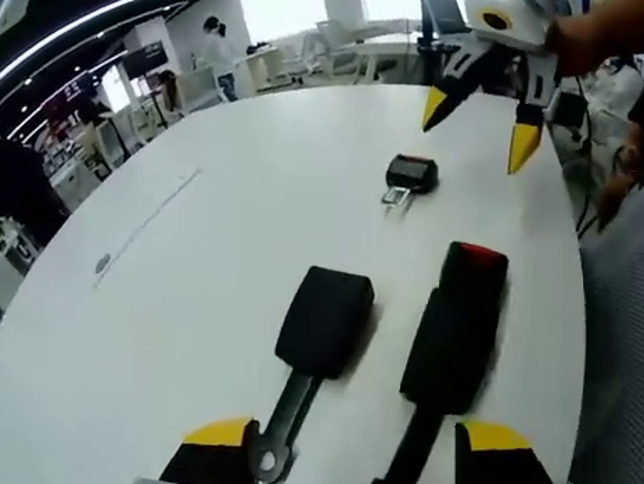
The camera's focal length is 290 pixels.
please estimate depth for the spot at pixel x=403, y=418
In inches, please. 6.1 inches.
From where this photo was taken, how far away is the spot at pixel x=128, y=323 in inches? 10.5 inches.
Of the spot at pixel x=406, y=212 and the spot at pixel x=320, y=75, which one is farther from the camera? The spot at pixel x=320, y=75.
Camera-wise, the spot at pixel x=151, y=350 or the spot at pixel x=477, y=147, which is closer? The spot at pixel x=151, y=350.
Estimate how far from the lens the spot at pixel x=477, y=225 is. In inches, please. 10.2 inches.
